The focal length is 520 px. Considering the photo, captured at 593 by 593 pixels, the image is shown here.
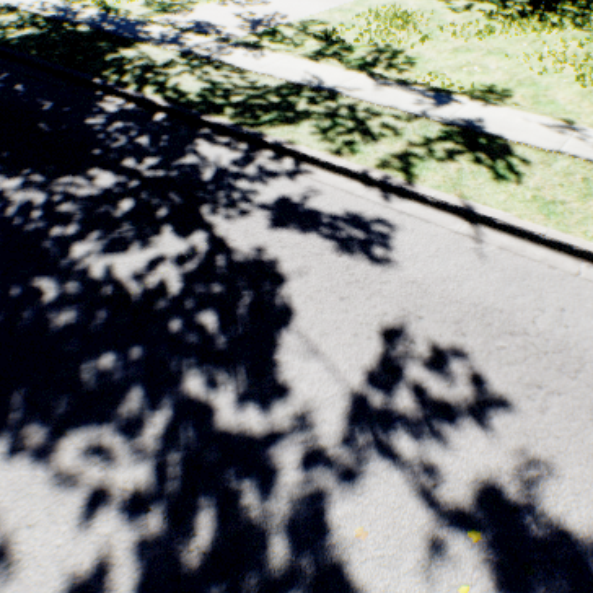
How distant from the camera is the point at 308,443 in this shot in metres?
3.98

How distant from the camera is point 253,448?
3.98m

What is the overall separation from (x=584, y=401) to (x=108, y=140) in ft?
23.0

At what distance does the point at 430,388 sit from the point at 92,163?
553 centimetres

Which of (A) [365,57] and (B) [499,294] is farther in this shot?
(A) [365,57]

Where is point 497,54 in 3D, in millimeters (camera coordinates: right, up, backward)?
(4396, 5285, -10437)

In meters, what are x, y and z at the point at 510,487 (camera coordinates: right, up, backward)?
(1.47, -1.28, -3.65)

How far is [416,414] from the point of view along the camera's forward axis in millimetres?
4105

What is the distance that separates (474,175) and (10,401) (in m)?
5.53

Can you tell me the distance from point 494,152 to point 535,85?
11.0ft

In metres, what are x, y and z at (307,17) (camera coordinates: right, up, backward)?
(0.28, 7.43, -12.96)

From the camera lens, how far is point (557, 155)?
682 cm

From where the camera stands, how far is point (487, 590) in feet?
10.6

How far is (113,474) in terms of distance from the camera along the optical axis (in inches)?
154

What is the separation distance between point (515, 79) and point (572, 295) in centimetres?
625

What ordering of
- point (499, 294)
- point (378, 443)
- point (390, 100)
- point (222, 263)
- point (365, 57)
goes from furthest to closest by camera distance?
1. point (365, 57)
2. point (390, 100)
3. point (222, 263)
4. point (499, 294)
5. point (378, 443)

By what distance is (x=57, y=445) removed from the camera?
13.4 feet

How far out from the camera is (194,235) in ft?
19.4

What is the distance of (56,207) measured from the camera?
6436mm

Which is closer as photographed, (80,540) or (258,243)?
(80,540)

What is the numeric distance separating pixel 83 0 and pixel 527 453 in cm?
1640

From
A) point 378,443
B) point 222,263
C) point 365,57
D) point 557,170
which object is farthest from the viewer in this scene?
point 365,57

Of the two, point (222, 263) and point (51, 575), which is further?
point (222, 263)
